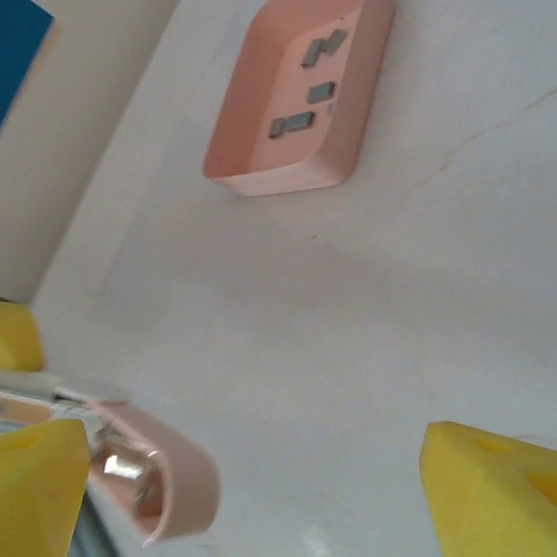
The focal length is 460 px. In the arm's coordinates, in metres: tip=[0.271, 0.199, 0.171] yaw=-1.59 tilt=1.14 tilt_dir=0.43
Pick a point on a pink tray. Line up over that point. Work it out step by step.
Pink tray: at (313, 157)
Where the gripper would land: (503, 483)
Error right in the image ≈ -0.057 m
Error up in the image ≈ 0.192 m
Image right, in the arm's axes = (cos(yaw), sin(yaw)) = (cos(-1.59), sin(-1.59)) = (-0.019, -1.000)
Image up, in the arm's axes = (-sin(yaw), cos(yaw)) = (1.000, -0.019)
Move = error right · image right + error up · image up = -0.057 · (-0.019, -1.000) + 0.192 · (1.000, -0.019) = (0.193, 0.053) m
Goal = tip + move = (0.271, 0.199) + (0.193, 0.053) = (0.464, 0.252) m
Length of the move = √(0.193² + 0.053²) = 0.200 m
Lined up already (within 0.02 m)? 0.200 ≥ 0.02, so no
